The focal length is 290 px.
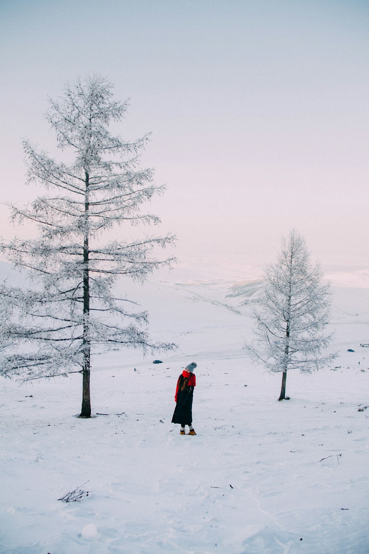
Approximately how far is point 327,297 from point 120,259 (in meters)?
11.3

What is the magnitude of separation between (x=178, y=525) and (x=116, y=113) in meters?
11.2

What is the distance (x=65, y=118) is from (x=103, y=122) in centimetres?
125

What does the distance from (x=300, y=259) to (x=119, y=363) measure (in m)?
21.8

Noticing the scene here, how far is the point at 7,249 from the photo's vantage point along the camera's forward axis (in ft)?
28.5

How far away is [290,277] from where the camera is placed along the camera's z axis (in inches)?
590

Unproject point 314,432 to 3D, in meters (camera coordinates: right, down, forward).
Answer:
(3.66, 4.37, 8.05)

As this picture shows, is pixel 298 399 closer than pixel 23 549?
No

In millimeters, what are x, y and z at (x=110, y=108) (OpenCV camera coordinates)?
(-2585, -5856, 9953)

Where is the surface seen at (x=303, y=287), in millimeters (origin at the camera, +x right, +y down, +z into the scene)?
(6225, 550, 14977)

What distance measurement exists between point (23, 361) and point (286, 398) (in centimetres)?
1237

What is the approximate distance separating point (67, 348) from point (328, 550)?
7.92 m

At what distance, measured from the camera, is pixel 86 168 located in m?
9.88

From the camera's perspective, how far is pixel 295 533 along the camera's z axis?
11.7 ft

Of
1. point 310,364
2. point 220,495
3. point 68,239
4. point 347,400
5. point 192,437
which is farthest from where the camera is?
point 310,364

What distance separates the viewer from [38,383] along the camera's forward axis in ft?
66.1

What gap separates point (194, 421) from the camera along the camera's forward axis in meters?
9.85

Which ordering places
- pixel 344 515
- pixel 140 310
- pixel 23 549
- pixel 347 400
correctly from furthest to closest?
pixel 140 310 → pixel 347 400 → pixel 344 515 → pixel 23 549

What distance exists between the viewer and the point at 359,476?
4.96 meters

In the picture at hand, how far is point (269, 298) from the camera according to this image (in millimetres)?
15211

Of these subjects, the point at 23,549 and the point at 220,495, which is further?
the point at 220,495

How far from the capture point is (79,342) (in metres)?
9.52

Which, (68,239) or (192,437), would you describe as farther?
(68,239)
